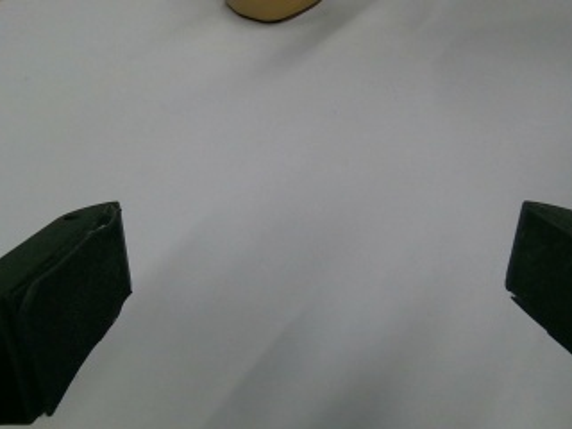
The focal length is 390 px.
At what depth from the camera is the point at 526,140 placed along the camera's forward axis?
194mm

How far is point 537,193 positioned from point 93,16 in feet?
0.988

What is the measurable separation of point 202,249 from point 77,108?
4.87 inches

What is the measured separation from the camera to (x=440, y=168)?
0.184 meters

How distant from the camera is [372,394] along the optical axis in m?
0.126

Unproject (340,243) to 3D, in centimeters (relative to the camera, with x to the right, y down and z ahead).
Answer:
(2.3, 1.2, 16.0)

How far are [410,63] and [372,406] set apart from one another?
0.196 metres

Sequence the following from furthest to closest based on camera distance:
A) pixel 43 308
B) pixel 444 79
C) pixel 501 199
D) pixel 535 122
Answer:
pixel 444 79
pixel 535 122
pixel 501 199
pixel 43 308

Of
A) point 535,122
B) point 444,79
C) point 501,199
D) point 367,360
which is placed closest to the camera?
point 367,360

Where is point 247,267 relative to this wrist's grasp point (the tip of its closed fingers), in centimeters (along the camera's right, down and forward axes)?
(-2.7, 1.9, 4.3)

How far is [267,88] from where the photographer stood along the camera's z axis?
223mm

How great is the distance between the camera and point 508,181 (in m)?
0.178

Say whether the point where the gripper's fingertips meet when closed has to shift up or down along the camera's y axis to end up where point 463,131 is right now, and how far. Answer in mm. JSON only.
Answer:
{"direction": "up", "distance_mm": 45}

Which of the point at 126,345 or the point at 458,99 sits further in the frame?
the point at 458,99

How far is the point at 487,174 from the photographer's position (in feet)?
0.594

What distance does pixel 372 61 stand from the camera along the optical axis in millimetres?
237

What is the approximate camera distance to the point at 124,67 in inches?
9.41

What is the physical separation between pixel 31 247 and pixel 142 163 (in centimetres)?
12.7

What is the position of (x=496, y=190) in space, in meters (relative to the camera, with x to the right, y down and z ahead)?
(0.096, -0.011, 0.176)

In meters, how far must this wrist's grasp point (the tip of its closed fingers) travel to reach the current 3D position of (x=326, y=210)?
0.060

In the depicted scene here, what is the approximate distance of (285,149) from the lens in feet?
0.636

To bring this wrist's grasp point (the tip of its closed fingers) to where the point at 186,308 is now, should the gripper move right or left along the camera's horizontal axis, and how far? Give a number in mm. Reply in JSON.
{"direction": "left", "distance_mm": 48}

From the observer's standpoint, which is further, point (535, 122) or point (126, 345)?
point (535, 122)

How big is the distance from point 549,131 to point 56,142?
0.836 feet

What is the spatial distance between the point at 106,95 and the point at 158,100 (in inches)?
1.24

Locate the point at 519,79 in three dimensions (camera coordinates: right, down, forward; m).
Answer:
(0.137, -0.079, 0.224)
